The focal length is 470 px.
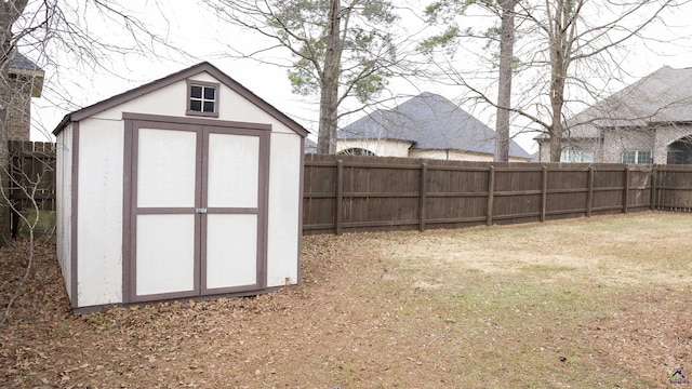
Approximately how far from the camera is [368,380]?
3.70 metres

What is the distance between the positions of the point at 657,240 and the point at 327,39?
28.8ft

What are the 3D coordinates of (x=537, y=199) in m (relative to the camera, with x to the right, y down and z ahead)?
(5.56, 0.14, 13.58)

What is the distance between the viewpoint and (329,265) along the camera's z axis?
25.4ft

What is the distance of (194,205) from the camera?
5586mm

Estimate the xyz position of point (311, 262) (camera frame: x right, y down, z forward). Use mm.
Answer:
(-576, 1142, 7914)

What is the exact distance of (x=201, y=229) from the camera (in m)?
5.64

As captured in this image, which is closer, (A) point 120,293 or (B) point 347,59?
(A) point 120,293

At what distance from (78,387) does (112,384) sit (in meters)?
0.24

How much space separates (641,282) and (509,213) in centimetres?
645

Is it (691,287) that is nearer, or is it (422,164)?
(691,287)

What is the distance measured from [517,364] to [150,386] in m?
2.97

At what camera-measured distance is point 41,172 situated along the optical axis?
27.2 ft

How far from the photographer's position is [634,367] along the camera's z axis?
3850 millimetres

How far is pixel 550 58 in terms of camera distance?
46.9 feet

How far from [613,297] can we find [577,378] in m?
2.58

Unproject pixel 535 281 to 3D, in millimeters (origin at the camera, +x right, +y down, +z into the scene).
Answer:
(2719, 1247, 6711)

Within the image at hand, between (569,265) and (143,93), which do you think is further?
(569,265)

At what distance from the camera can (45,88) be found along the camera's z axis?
14.7ft

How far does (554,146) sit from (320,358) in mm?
13502

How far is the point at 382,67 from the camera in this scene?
36.0 feet

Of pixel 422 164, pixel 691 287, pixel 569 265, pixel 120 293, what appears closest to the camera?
pixel 120 293

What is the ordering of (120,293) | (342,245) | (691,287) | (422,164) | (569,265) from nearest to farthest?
(120,293), (691,287), (569,265), (342,245), (422,164)
